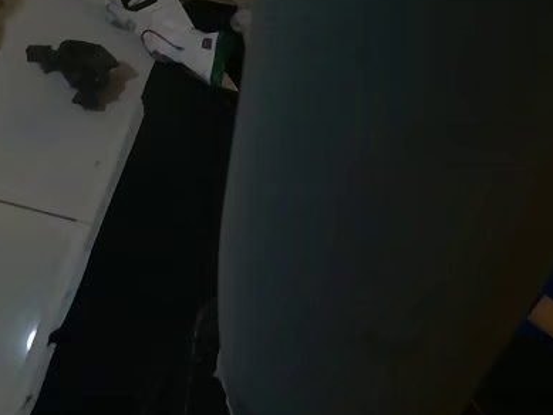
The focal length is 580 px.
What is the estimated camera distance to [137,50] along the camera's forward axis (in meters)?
0.791

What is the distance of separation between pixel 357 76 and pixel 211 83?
69.2cm

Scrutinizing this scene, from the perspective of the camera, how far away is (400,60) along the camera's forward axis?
0.153 ft

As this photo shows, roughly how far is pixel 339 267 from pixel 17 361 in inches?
28.65

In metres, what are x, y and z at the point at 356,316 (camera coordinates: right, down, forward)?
(0.008, 0.011, 0.059)

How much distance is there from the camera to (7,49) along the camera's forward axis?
818 millimetres

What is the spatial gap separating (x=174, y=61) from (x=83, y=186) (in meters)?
0.201

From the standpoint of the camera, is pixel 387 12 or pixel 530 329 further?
pixel 530 329

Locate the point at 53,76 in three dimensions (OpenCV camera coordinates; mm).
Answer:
(-306, -180, 796)

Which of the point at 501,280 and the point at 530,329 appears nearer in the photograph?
the point at 501,280

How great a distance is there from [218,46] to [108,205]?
239mm

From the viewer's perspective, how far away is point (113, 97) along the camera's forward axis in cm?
77.6

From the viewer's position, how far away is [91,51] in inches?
29.87

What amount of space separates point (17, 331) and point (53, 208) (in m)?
0.163

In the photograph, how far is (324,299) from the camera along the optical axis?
0.194ft

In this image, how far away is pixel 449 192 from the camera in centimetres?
5.0

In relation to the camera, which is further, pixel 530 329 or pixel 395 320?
pixel 530 329

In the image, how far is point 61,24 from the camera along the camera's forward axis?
820mm

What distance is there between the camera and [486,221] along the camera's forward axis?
51 millimetres

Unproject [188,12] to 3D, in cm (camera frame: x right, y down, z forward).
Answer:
(-11.9, -26.3, 79.2)
